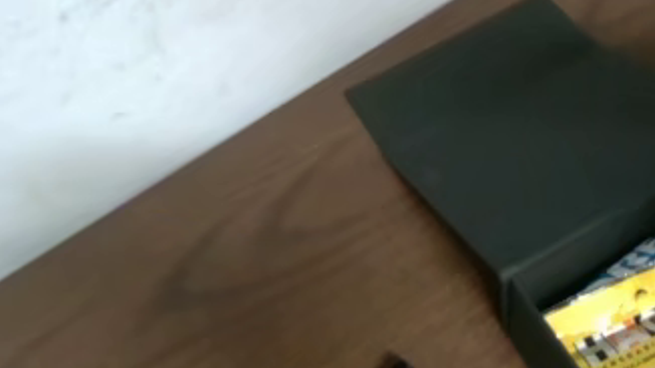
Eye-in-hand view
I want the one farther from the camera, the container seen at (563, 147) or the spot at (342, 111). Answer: The spot at (342, 111)
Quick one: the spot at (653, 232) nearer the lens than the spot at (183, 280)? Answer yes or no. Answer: Yes
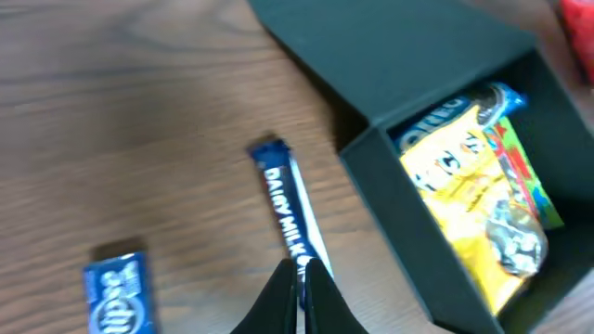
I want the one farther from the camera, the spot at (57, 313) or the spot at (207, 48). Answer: The spot at (207, 48)
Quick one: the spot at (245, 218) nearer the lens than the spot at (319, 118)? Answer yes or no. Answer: Yes
